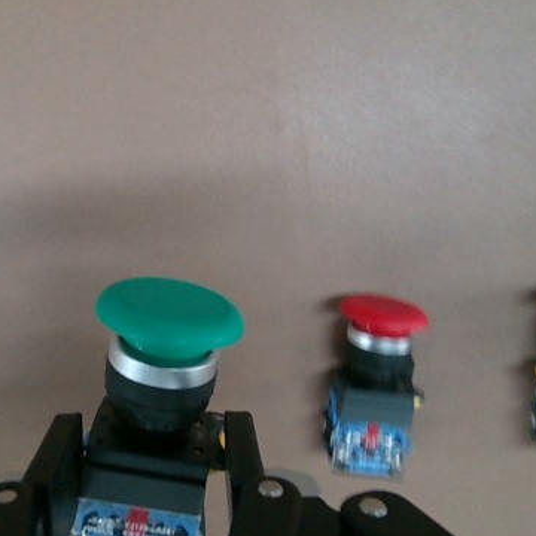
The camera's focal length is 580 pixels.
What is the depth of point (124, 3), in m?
0.271
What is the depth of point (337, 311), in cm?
27.8
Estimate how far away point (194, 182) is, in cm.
27.8
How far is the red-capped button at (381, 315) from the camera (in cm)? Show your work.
Physical span ~ 3.7 cm
Edge pixels: (341, 310), (428, 322)
Span in the image = sqrt((428 - 341)**2 + (322 - 310)**2) = 88 px
Depth = focal length * physical span / span in the image = 580 * 3.7 / 88 = 24.4 cm
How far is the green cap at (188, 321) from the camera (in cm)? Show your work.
Physical span ~ 3.7 cm
Edge pixels: (101, 321), (241, 321)
Span in the image = 241 - 101 = 140 px
Depth = focal length * physical span / span in the image = 580 * 3.7 / 140 = 15.3 cm
